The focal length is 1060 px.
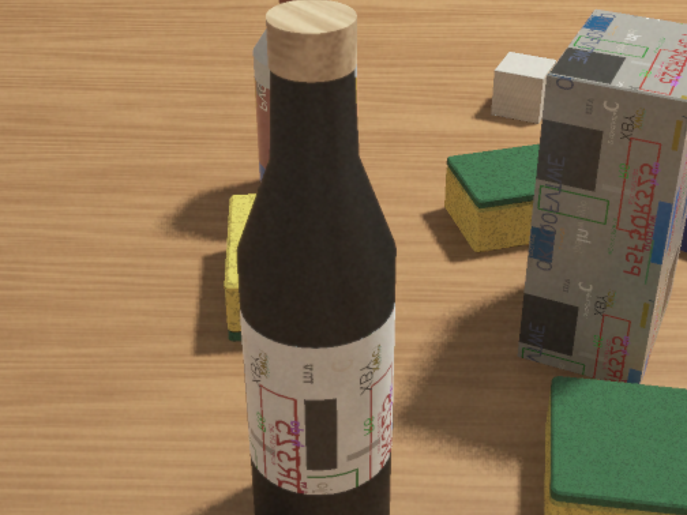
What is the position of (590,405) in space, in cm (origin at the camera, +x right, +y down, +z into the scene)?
(11.2, 6.7, 47.9)

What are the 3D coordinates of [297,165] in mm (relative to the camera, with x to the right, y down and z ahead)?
(-16, -31, 361)

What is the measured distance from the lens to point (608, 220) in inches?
19.34

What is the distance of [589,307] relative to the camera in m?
0.52

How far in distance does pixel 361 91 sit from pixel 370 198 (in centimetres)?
45.8

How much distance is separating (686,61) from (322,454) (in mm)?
242

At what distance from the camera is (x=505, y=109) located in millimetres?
783

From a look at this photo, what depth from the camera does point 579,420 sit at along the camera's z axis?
471 mm

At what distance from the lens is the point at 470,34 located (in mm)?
918

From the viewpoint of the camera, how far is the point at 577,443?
45.9 centimetres

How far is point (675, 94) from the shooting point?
44.8 centimetres

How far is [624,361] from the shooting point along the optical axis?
530 mm

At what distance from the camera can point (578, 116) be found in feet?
1.54

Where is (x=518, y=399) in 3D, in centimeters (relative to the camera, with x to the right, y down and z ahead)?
(8.8, 7.1, 53.2)

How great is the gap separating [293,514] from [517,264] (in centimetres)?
24.8

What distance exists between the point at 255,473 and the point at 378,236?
12.7cm
